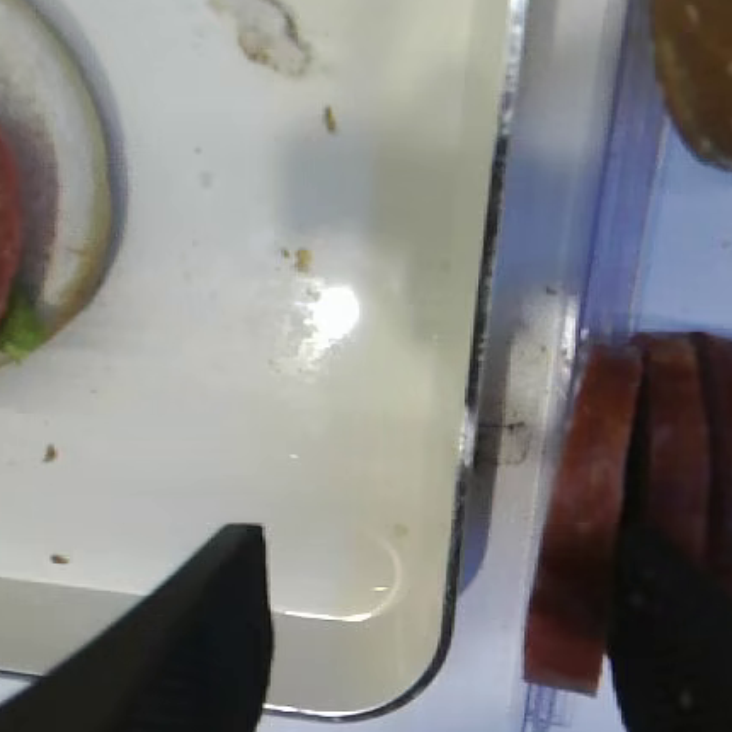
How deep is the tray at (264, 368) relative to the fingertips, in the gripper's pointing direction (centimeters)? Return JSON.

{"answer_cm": 8.2}

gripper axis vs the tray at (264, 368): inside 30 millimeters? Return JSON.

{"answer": false}

